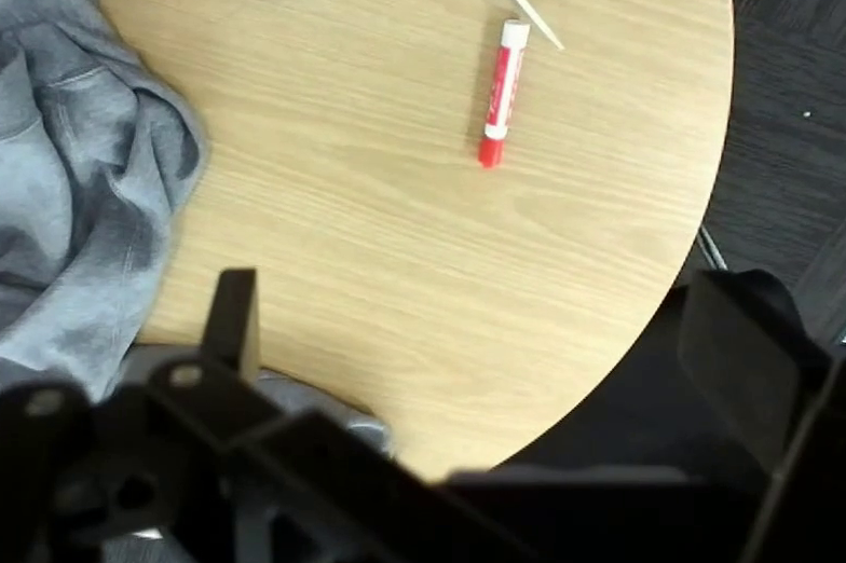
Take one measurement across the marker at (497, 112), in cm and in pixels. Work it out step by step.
Actual span ~ 11.9 cm
Edges: (486, 168), (517, 21)
Apparent span = sqrt((517 - 486)**2 + (168 - 21)**2) = 150 px
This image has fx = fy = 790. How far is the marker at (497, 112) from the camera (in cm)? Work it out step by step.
Depth = focal length * actual span / apparent span = 790 * 11.9 / 150 = 62.7 cm
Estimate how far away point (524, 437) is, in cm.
79.1
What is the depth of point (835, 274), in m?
1.56
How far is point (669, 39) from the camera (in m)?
0.61
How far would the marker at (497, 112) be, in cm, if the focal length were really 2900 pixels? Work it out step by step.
Depth = focal length * actual span / apparent span = 2900 * 11.9 / 150 = 230.1 cm
